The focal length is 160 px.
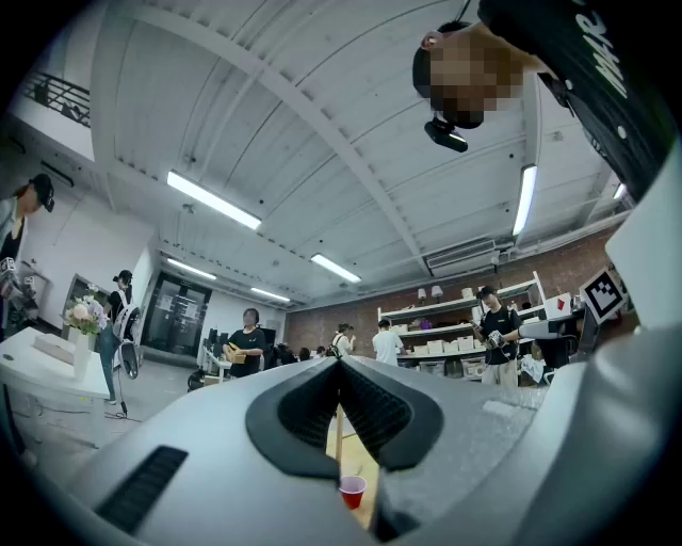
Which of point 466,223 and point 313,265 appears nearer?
point 466,223

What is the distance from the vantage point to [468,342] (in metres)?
2.157

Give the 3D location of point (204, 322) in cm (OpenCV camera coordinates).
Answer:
(-429.7, 151.4, 413.7)

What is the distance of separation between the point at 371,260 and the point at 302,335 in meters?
4.012

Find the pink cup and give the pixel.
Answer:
(352, 493)

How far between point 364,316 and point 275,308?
366.9 centimetres

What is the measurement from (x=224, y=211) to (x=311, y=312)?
15.564ft

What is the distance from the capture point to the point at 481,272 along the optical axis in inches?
111.68

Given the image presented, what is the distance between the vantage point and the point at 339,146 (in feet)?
4.143

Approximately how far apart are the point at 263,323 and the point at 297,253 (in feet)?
12.620

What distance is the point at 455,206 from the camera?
1.954 metres

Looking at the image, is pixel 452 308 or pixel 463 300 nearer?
pixel 463 300

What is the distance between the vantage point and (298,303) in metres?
6.135

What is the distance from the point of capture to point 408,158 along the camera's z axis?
4.805ft

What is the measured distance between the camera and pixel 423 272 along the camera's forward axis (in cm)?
367.2

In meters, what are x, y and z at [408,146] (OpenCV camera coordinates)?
(0.717, -1.335, 1.344)

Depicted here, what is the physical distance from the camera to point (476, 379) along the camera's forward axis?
181.9 cm

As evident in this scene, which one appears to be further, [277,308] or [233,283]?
[277,308]
